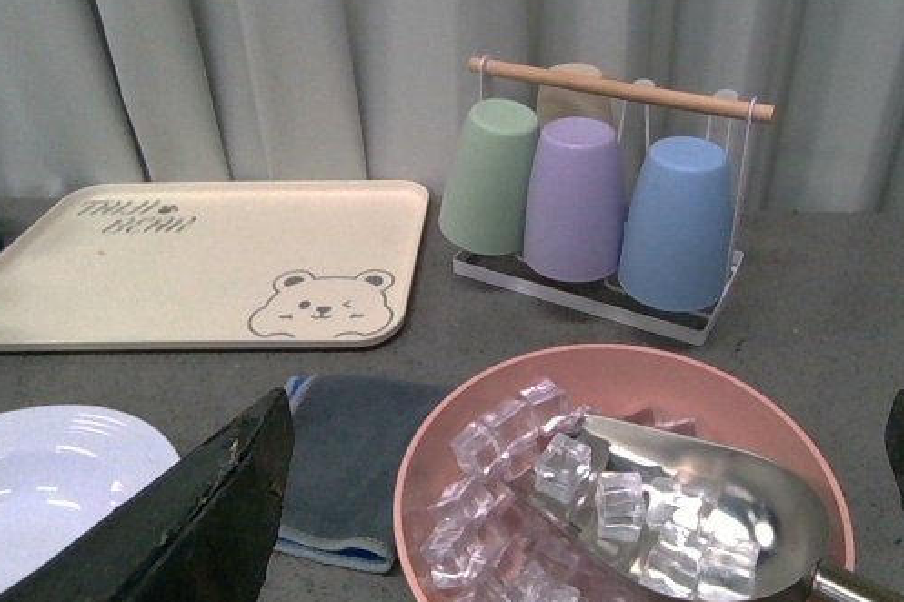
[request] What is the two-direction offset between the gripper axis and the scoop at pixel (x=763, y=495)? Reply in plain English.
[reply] To line the gripper up with the scoop at pixel (x=763, y=495) in its own frame, it should move 0.100 m to the right and 0.184 m down.
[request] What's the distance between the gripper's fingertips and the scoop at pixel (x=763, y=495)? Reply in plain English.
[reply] Distance from the claw tips to the scoop at pixel (x=763, y=495) is estimated at 0.255 m.
